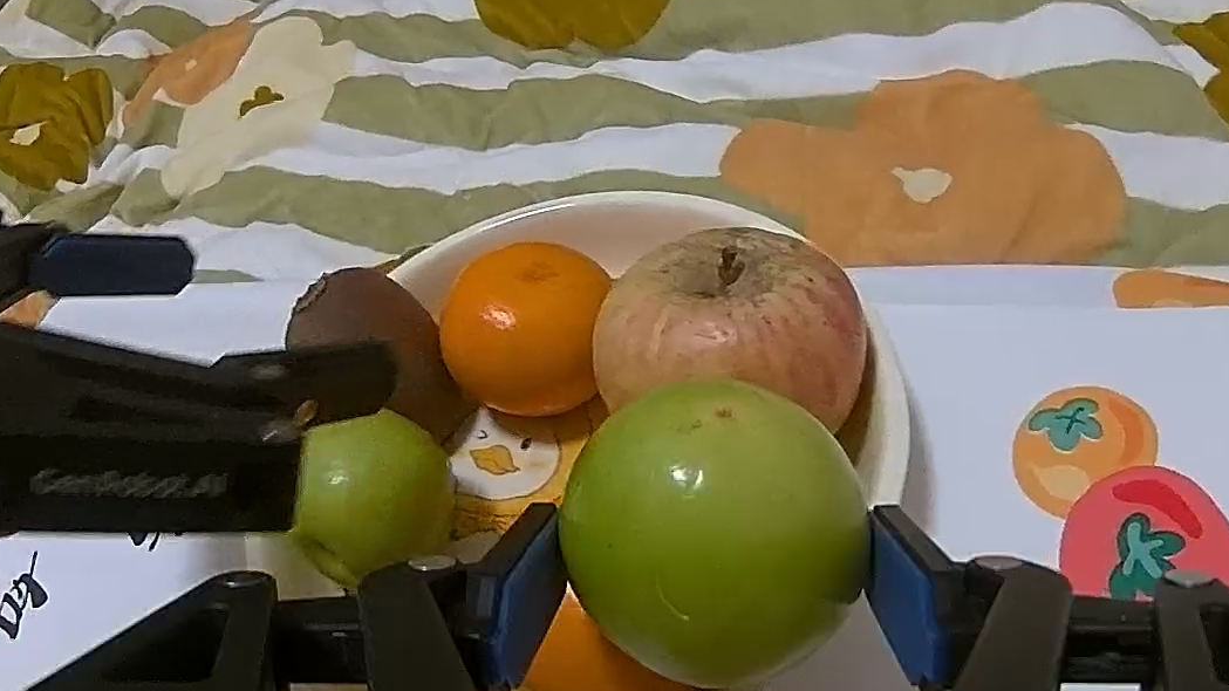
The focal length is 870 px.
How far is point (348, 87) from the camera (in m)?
0.81
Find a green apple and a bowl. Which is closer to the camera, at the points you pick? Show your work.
Green apple: pixel (716, 527), depth ≈ 11.5 cm
Bowl: pixel (612, 226), depth ≈ 31.0 cm
Compare the depths: 11.5 < 31.0
Closer to the camera: green apple
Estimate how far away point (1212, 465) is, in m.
0.23
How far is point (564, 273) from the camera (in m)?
0.27
